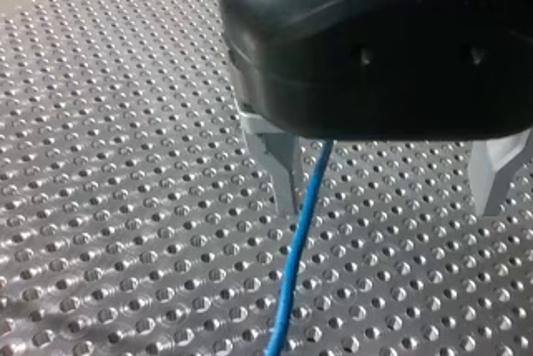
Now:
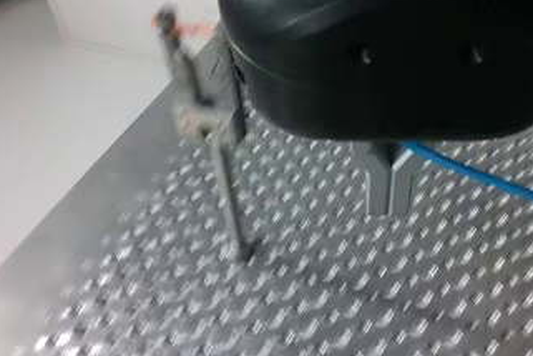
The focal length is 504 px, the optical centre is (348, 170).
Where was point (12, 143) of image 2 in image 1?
out of view
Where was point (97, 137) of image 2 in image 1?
out of view
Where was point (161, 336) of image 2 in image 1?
out of view
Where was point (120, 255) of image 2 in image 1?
out of view
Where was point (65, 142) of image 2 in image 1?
out of view
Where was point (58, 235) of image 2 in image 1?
out of view
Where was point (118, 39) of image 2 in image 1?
out of view
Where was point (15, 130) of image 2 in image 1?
out of view
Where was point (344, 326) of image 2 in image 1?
out of view
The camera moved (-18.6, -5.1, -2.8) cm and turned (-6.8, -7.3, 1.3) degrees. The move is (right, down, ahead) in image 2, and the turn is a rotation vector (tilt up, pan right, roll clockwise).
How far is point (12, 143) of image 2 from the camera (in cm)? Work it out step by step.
Same point in image 1: out of view, so can't triangulate
Depth by eye ≈ 134.7 cm
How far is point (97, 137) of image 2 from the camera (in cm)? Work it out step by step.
Same point in image 1: out of view, so can't triangulate
Depth by eye ≈ 137.3 cm
